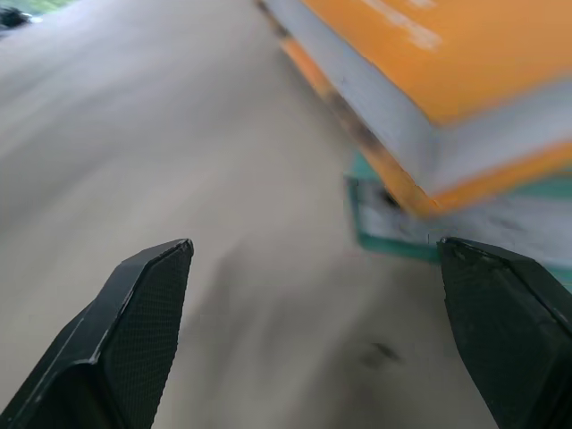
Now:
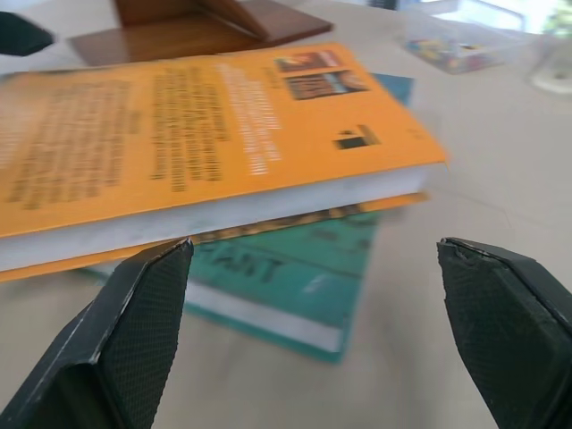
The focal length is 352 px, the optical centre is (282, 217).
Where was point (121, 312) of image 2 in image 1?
on the gripper
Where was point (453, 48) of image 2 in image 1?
out of view
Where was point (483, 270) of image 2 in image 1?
on the gripper
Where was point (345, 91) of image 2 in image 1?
out of view
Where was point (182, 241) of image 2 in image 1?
on the gripper
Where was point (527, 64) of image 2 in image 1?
out of view
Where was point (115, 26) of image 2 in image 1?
out of view
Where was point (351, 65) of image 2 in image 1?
out of view
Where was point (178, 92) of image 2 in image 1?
out of view
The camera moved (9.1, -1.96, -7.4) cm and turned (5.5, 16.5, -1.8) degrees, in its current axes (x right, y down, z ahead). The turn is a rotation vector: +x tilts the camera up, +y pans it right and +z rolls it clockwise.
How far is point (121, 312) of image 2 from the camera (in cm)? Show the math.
Match in image 1: it moves with the camera, so can't triangulate
Depth by eye ~ 6.2 cm
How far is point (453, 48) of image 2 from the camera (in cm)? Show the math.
Match in image 1: out of view, so can't triangulate
Depth by eye ~ 36.2 cm
